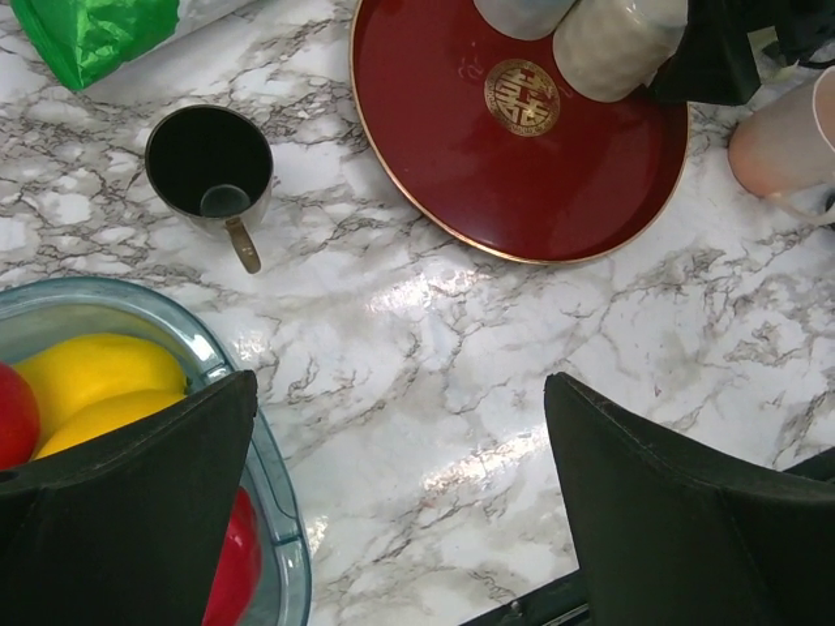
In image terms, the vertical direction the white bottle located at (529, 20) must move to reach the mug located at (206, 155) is down.
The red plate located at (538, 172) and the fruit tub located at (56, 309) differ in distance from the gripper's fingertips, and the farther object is the red plate.
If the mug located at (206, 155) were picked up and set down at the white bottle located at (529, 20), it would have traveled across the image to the right.
